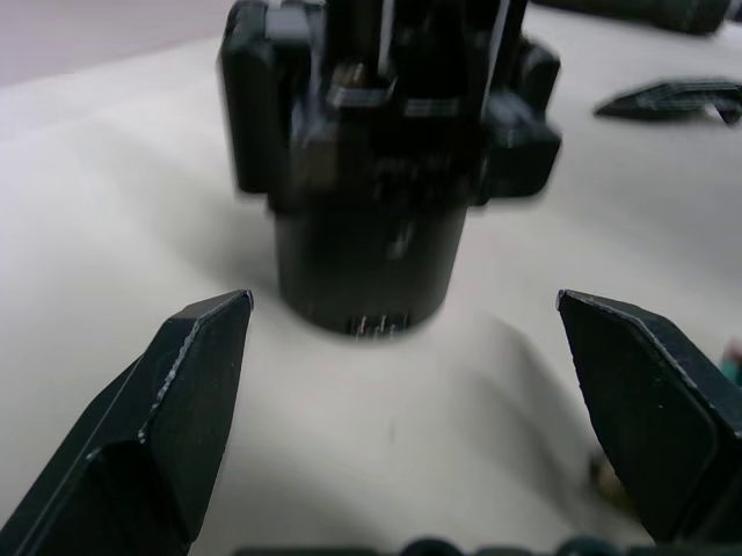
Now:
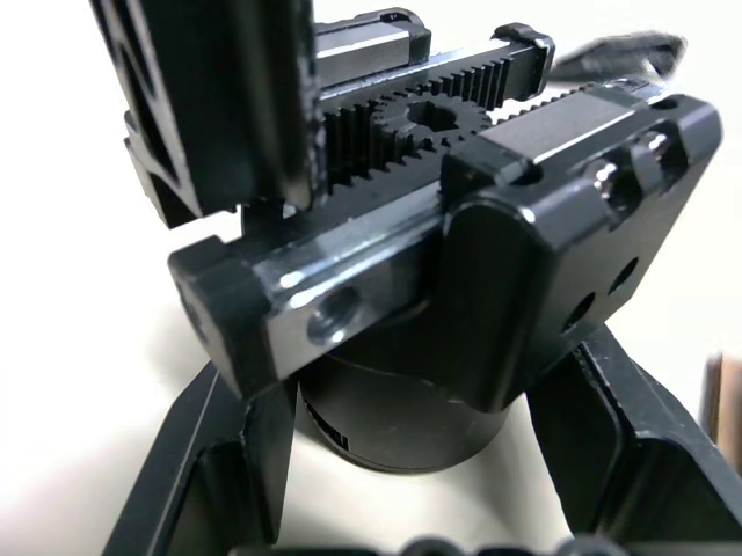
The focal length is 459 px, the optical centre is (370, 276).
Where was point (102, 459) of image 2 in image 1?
[121, 331]
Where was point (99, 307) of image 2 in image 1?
[154, 232]
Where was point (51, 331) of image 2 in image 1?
[115, 243]
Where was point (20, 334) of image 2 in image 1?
[94, 240]
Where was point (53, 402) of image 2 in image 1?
[101, 288]
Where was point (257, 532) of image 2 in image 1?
on the gripper
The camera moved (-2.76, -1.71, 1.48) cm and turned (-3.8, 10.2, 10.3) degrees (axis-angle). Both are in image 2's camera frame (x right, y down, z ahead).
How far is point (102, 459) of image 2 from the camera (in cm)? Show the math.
Same point in image 1: (121, 331)
Lens distortion: small
Without the rotation = (121, 331) rotated by (3.8, -10.2, -10.3) degrees = (20, 362)
Disparity in y = 362 - 459 = -97 px
Pixels from centre = 362 - 276 = 86 px
Depth = (focal length · move down - pixels from centre · move ahead) / disparity = (459 · (-1.71) - 86 · 1.48) / (-97) = (-784.89 - 127.28) / (-97) = -912.17 / (-97) = 9.4 cm
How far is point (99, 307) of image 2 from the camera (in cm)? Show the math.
Same point in image 1: (154, 232)
Lens distortion: small
Without the rotation = (154, 232) rotated by (3.8, -10.2, -10.3) degrees = (34, 247)
Disparity in x = 34 - 99 = -65 px
Pixels from centre = 34 - 370 = -336 px
Depth = (focal length · move right - pixels from centre · move ahead) / disparity = (459 · (-2.76) - (-336) · 1.48) / (-65) = (-1266.84 - (-497.28)) / (-65) = -769.56 / (-65) = 11.8 cm
